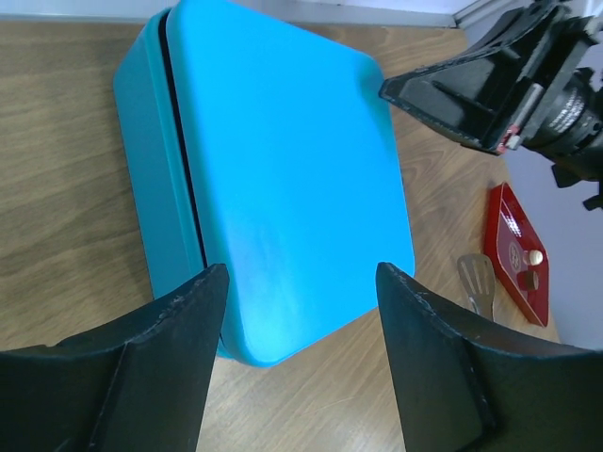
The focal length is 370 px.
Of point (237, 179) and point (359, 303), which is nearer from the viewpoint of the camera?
point (237, 179)

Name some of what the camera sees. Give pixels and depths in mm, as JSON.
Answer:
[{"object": "teal box", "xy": [283, 169], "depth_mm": 197}, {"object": "pale chocolate", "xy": [534, 257], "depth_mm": 694}]

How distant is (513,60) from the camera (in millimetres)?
251

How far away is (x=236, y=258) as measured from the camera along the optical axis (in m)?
0.170

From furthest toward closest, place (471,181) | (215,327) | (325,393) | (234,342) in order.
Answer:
1. (471,181)
2. (325,393)
3. (234,342)
4. (215,327)

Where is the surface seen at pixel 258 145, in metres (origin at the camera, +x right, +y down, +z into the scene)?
(-0.023, -0.042, 0.189)

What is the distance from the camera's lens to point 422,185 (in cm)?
45.4

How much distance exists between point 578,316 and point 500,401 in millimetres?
929

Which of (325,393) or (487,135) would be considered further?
(325,393)

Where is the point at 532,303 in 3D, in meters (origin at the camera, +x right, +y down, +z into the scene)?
(0.416, 0.138, 0.653)

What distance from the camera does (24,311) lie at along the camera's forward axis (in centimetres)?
16.9

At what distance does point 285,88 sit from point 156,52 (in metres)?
0.070

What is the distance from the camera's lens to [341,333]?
1.025 ft

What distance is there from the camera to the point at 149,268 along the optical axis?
206mm

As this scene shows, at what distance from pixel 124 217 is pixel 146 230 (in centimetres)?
1.7

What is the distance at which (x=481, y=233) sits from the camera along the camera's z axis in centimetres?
56.2

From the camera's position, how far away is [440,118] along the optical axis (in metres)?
0.268

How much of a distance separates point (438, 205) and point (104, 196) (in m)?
0.397
